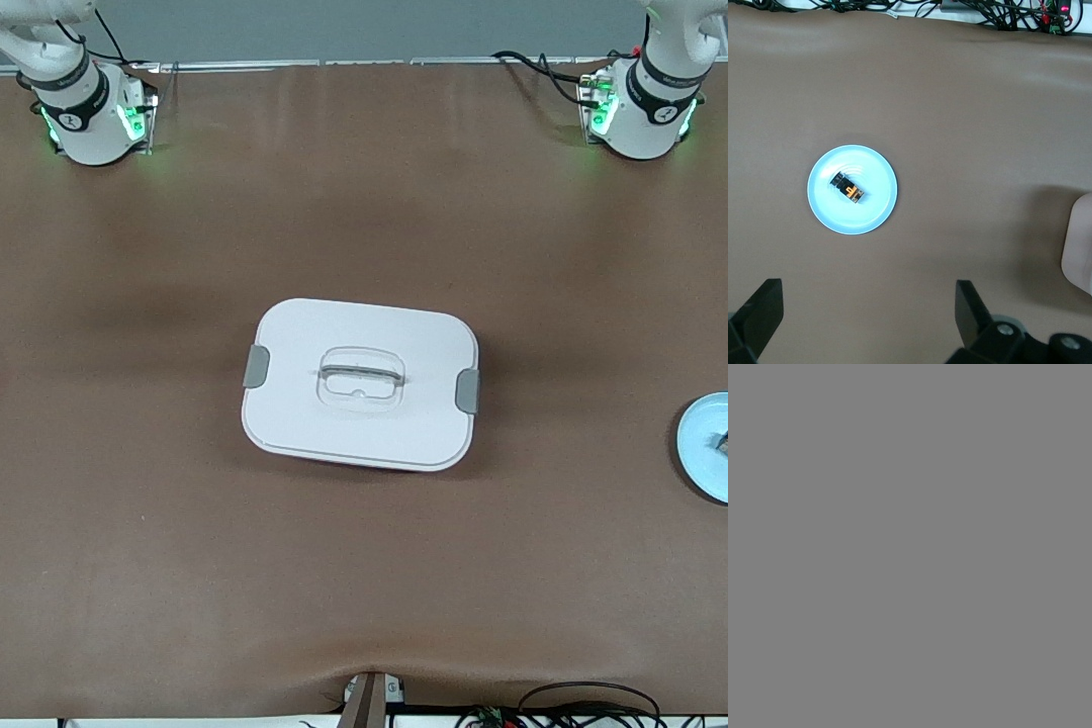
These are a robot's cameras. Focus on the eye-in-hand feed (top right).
How much must you move, and which ways, to put your fingers on the switch at (x=848, y=189)?
Answer:
6.7cm left / 1.7cm up / 42.7cm forward
